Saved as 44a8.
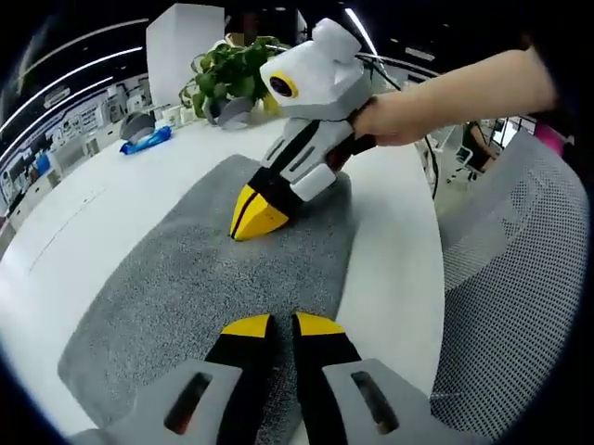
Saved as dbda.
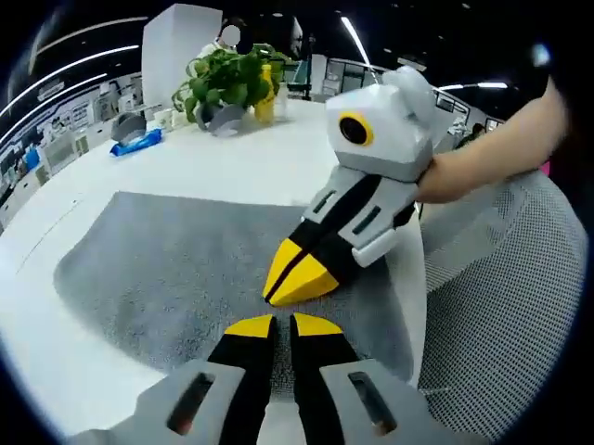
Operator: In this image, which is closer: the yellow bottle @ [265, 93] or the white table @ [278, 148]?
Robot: The white table
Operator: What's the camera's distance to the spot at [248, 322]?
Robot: ~10.0 cm
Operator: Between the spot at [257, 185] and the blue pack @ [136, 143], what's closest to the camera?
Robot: The spot at [257, 185]
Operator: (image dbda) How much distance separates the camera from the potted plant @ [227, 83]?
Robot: ~43.5 cm
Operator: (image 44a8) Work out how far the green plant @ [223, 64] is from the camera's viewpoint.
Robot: ~39.4 cm
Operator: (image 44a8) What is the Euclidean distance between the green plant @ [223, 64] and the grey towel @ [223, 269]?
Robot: ~57.3 cm
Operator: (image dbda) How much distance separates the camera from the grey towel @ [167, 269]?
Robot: ~15.5 cm
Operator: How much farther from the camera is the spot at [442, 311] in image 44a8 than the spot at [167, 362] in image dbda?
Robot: 2.7 cm
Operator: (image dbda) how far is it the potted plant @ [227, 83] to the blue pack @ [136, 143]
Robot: ~31.1 cm
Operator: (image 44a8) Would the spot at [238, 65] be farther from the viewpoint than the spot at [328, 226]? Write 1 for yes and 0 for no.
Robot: 1
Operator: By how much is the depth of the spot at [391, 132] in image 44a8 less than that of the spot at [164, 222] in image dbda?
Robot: 6.1 cm
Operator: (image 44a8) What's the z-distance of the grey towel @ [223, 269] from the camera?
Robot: ~14.0 cm
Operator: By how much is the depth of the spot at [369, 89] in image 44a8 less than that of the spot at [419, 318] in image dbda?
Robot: 2.0 cm
